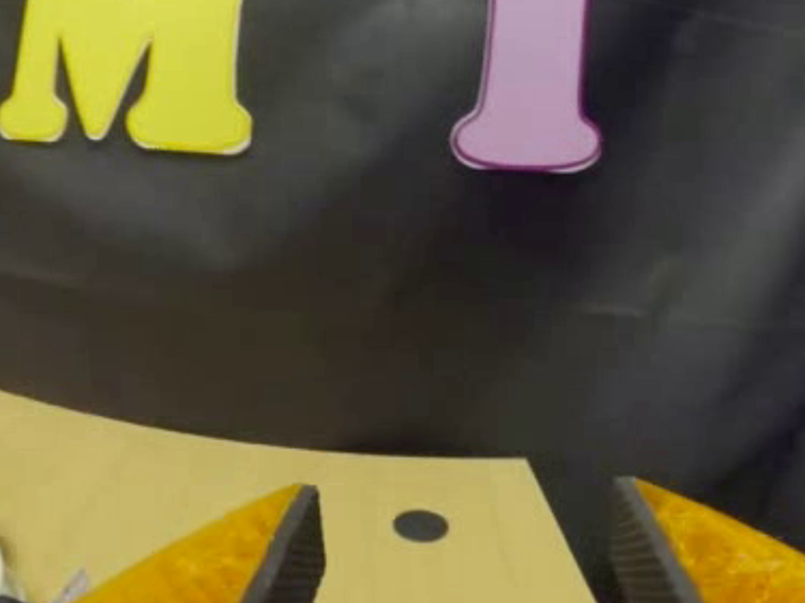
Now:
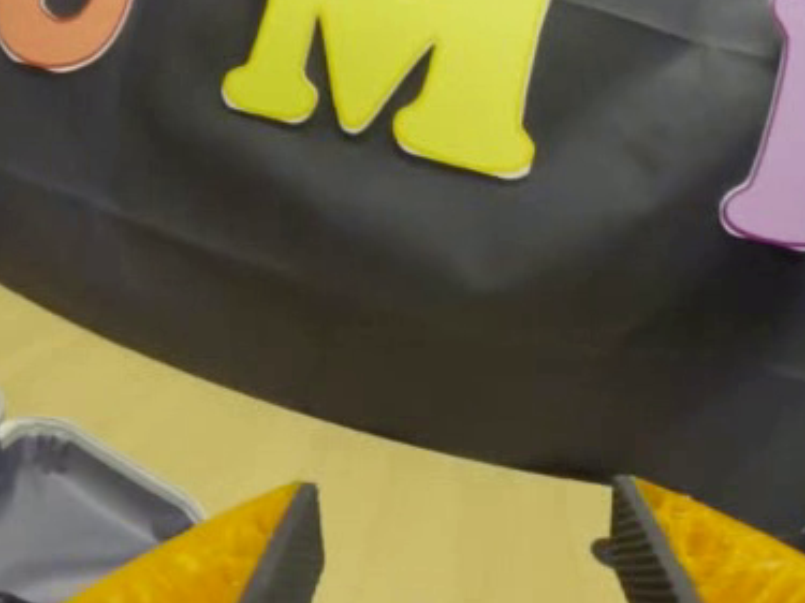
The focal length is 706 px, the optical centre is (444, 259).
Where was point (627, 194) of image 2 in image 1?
[349, 145]
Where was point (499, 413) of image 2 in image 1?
[306, 392]
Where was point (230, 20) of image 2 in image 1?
[1, 59]
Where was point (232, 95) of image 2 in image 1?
[5, 126]
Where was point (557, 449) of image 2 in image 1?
[376, 422]
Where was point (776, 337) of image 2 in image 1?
[578, 273]
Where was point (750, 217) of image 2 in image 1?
[488, 146]
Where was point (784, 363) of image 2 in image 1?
[593, 297]
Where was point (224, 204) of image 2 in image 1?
[15, 229]
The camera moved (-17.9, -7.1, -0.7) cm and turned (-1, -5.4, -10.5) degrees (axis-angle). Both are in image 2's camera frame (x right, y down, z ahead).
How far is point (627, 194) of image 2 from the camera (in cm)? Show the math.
In image 1: (349, 145)
Lens distortion: too large to triangulate
Depth ≈ 72.1 cm
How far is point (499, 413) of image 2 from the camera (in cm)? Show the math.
In image 1: (306, 392)
Lens distortion: too large to triangulate
Depth ≈ 82.4 cm
